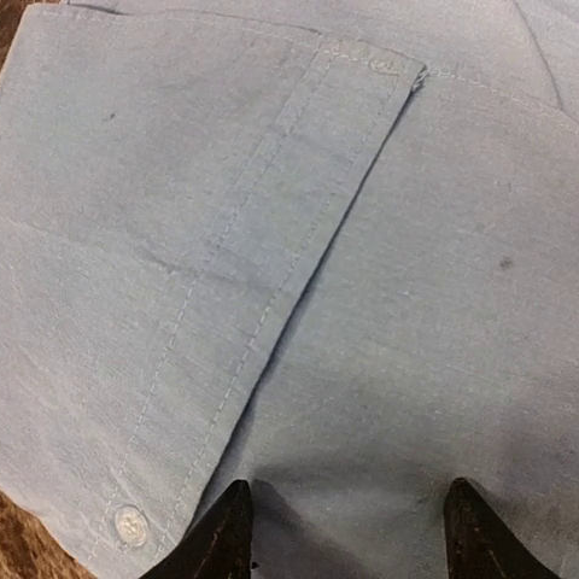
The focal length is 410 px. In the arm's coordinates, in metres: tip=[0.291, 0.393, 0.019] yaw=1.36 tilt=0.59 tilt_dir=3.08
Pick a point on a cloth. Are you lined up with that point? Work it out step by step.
Cloth: at (325, 276)
Where the gripper would land: (350, 493)
Gap right in the image ≈ -0.007 m
Gap up in the image ≈ 0.057 m
Image right, in the arm's axes = (cos(yaw), sin(yaw)) = (cos(1.36), sin(1.36)) = (0.209, 0.978)
Image up, in the arm's axes = (-sin(yaw), cos(yaw)) = (-0.978, 0.209)
Move = gap right × image right + gap up × image up = -0.007 × (0.209, 0.978) + 0.057 × (-0.978, 0.209) = (-0.057, 0.005) m
New position = tip + move = (0.291, 0.393) + (-0.057, 0.005) = (0.234, 0.398) m
Distance to move = √((-0.057)² + 0.005²) = 0.057 m
Lined up (within 0.02 m)? 0.057 ≥ 0.02, so no
